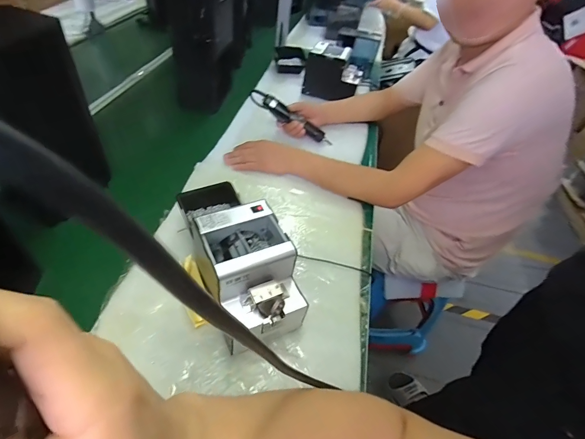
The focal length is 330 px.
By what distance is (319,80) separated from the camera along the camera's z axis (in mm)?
1155

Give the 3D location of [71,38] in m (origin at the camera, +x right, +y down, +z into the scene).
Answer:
(-0.990, -0.810, 1.380)

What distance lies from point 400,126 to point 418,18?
1.157 meters

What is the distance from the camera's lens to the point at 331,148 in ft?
3.271

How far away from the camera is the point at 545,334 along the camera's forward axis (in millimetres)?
646

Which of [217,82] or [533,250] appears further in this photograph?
[533,250]

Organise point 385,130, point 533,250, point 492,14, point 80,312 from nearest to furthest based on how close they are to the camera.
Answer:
point 80,312 < point 492,14 < point 385,130 < point 533,250

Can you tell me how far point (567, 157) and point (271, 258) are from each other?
2.301m

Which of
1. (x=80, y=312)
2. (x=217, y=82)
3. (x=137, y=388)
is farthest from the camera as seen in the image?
(x=217, y=82)

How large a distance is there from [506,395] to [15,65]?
104.9cm

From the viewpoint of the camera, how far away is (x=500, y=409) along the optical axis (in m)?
0.722

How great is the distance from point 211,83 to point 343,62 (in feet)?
1.427

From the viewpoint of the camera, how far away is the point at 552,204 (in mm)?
2168

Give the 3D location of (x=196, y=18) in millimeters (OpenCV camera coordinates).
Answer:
(-249, -513, 825)

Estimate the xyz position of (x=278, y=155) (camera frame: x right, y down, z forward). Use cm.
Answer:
(-3.8, -15.6, 80.9)

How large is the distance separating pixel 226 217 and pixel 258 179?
324 millimetres

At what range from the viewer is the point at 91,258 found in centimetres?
68.1

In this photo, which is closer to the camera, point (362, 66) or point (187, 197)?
point (187, 197)

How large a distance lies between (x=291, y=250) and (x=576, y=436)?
0.540 m

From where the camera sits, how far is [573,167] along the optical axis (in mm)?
2140

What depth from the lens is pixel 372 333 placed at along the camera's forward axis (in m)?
1.311

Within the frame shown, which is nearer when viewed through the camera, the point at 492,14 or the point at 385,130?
the point at 492,14

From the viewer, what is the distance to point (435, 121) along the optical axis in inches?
35.85
